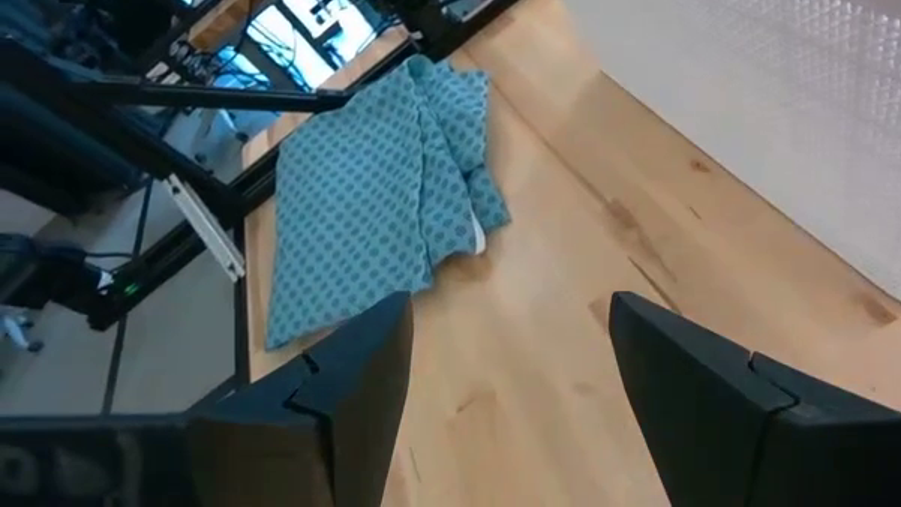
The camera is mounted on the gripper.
[INFO] the white bin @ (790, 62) sideways distance from gripper: 0.113 m right
[INFO] Aim at the white bin image vertical direction: Up
[INFO] the white bin observed depth: 0.191 m
